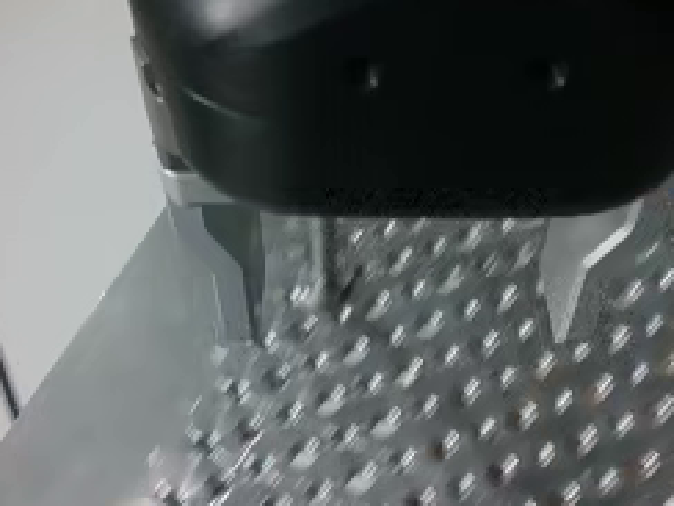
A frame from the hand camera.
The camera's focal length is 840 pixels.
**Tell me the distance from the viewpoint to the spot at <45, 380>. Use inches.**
11.3 in

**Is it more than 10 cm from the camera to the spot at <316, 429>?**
Yes

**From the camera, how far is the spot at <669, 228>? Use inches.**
12.4 in

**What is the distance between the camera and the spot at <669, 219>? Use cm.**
31.7 cm

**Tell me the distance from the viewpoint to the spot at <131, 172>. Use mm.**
342 mm

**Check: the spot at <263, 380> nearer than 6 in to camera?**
No

